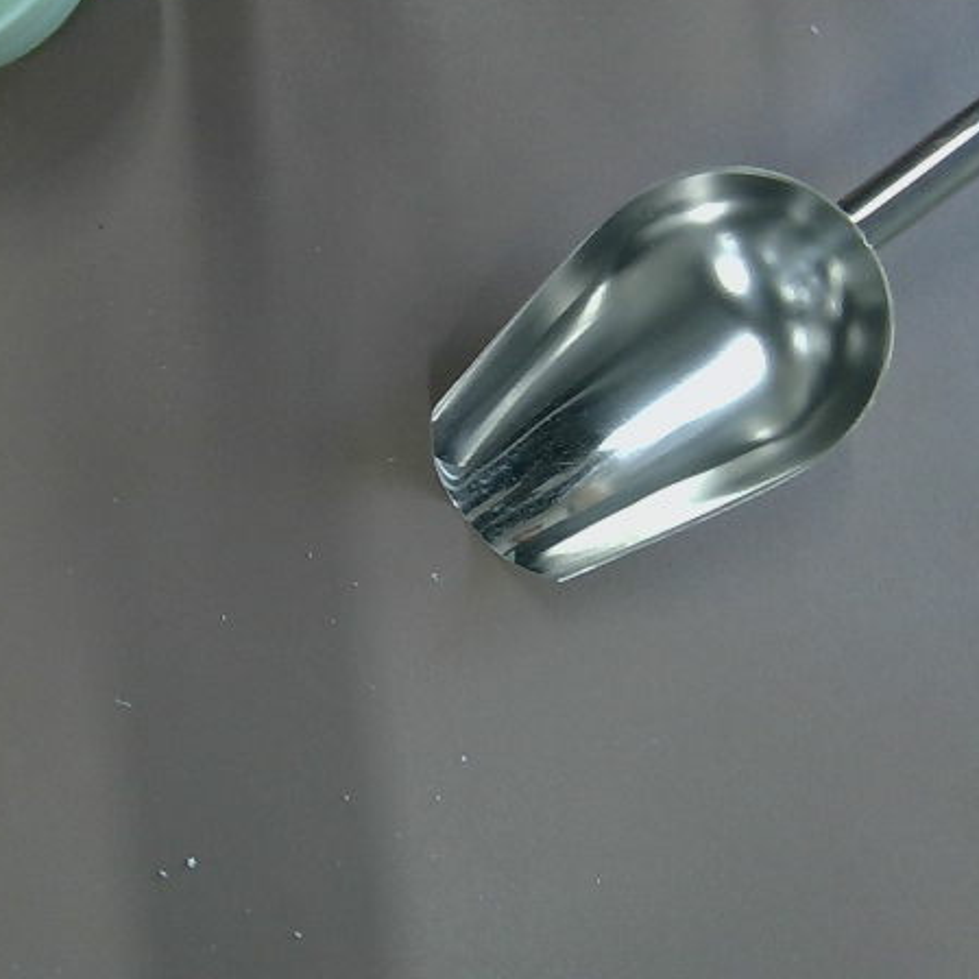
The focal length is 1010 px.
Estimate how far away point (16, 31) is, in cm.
30.9
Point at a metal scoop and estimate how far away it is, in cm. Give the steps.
Location: (677, 369)
Endpoints: (726, 168), (849, 431)
Apparent size = √((849 − 726)² + (431 − 168)²) = 290 px
True size ≈ 8.6 cm
Depth = focal length × true size / apparent size = 1010 × 8.6 / 290 = 30.0 cm
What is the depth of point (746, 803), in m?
0.34
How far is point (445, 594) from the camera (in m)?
0.35
